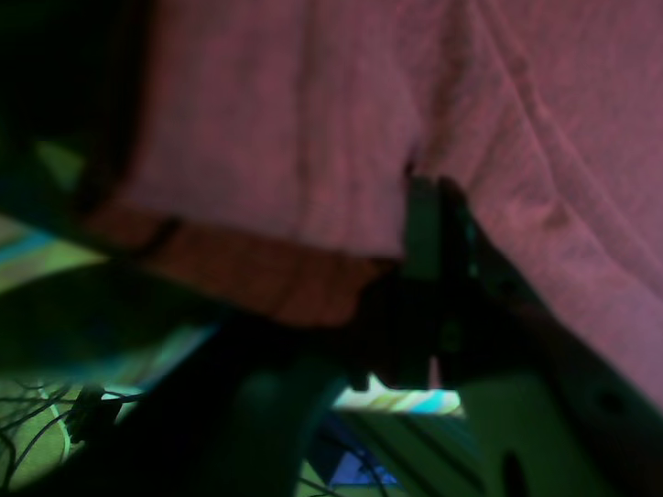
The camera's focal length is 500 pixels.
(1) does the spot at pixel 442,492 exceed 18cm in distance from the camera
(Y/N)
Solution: Y
